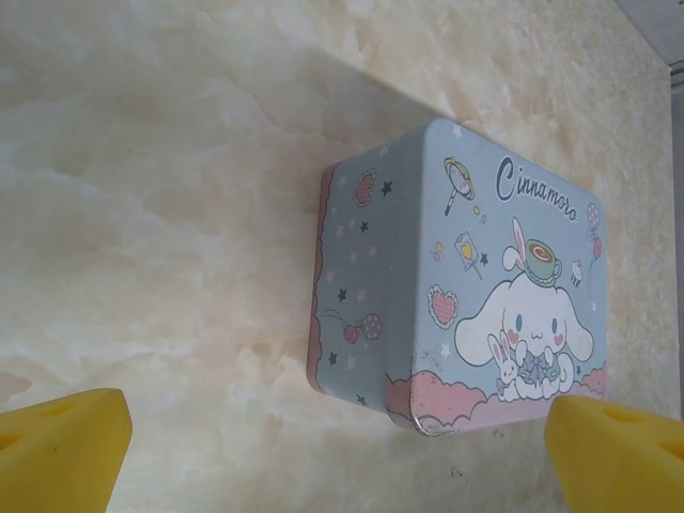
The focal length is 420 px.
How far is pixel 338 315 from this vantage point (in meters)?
0.20

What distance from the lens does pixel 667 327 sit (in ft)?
1.81

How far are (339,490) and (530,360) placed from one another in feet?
0.39

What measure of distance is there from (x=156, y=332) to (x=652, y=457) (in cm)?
16.4

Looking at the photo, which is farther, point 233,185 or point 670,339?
point 670,339

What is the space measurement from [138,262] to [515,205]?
0.17 m

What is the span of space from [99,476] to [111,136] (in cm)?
13.2

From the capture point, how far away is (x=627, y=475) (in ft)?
0.23

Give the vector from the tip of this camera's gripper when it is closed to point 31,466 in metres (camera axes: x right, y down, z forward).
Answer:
(-0.049, -0.002, -0.028)

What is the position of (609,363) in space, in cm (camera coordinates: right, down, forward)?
(28.8, 10.9, 43.6)

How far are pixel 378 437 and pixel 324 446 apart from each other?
1.53 inches

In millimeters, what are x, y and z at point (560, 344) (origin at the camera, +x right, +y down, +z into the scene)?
(121, 45, 223)

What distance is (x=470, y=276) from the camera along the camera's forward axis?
17.9 cm

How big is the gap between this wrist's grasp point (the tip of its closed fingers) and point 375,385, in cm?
8.0

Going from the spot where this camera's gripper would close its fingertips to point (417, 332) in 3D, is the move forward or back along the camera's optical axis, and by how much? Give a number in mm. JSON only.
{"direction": "forward", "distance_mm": 64}

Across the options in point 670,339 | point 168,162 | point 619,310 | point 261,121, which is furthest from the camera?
point 670,339

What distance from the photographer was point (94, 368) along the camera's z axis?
0.521ft

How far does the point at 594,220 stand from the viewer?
257mm

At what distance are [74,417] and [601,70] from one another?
1.908 feet

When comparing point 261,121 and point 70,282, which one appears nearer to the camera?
point 70,282

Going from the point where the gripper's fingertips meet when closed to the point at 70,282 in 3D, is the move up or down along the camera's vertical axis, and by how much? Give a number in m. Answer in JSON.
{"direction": "up", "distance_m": 0.026}

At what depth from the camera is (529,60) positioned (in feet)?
1.23

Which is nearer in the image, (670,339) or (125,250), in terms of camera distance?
(125,250)

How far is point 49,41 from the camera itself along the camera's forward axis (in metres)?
0.16

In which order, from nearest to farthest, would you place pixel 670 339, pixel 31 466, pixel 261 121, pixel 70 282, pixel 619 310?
1. pixel 31 466
2. pixel 70 282
3. pixel 261 121
4. pixel 619 310
5. pixel 670 339

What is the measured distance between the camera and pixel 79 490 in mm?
78

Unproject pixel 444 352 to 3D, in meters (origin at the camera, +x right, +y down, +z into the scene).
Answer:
(0.043, 0.036, 0.166)
